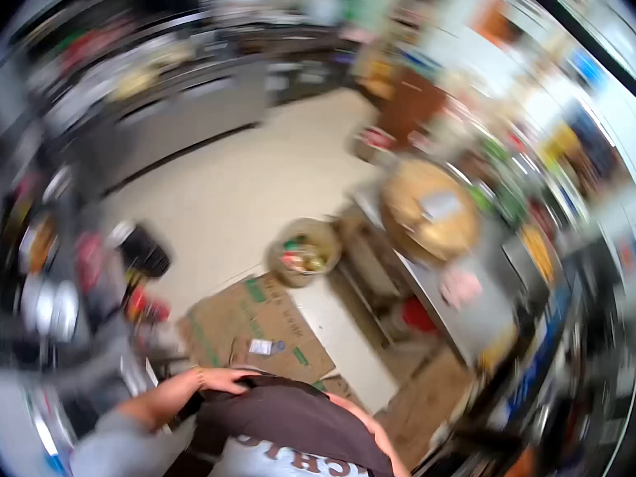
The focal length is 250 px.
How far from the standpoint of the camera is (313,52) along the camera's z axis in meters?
1.628

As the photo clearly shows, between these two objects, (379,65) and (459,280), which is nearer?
(459,280)

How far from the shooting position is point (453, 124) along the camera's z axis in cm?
124.9

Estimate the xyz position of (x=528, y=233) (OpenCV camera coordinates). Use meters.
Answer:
(0.969, -0.029, 0.854)

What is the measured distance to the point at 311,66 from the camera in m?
1.704

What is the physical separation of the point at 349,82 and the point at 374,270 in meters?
1.746

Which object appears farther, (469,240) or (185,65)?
(185,65)

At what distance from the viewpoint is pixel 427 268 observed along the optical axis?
29.95 inches

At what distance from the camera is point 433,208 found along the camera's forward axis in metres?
0.753

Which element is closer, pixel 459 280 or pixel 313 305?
pixel 459 280

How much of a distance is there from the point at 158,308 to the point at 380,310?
47.35 inches

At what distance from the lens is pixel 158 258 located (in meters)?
1.196

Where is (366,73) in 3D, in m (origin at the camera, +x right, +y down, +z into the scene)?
(0.409, -1.431, 1.797)

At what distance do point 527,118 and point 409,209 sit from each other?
4.589 ft

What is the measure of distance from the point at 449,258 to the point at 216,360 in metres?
1.248

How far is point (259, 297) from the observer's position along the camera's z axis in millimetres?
1387

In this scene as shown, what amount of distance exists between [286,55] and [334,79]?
50.9 cm

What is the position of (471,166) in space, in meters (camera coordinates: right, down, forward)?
(0.739, -0.352, 1.010)

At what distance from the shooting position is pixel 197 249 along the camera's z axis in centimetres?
149.6

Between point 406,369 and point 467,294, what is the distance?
31.96 inches

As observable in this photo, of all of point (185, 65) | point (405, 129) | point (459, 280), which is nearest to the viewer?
point (459, 280)

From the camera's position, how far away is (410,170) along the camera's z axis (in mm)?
824

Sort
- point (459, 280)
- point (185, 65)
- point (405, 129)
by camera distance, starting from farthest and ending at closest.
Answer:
point (405, 129) → point (185, 65) → point (459, 280)
